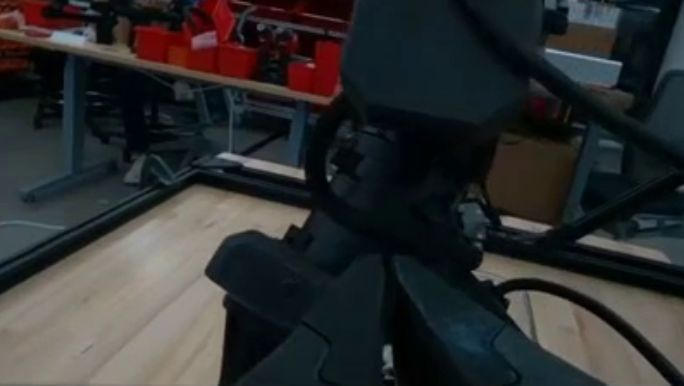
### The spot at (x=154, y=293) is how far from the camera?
Close to 525 mm.

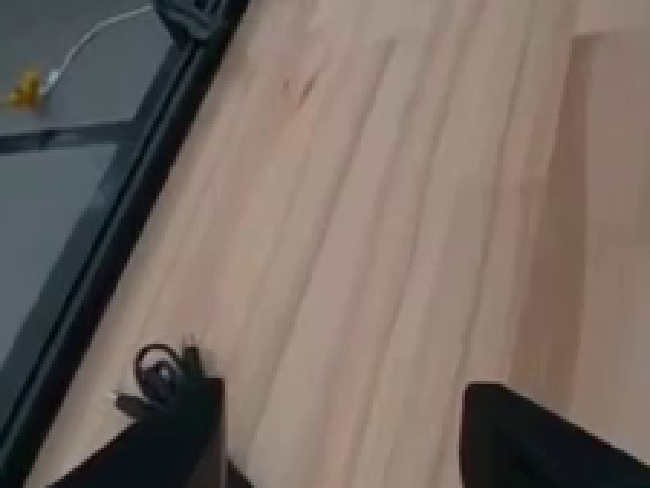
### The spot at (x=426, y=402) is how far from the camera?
Close to 422 mm.

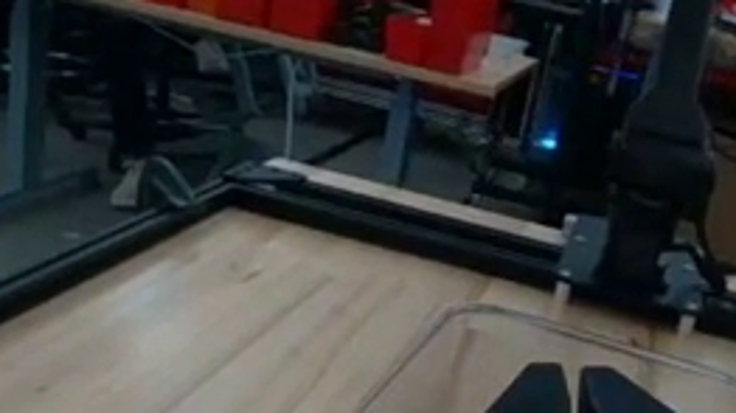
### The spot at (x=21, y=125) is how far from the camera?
Close to 3062 mm.

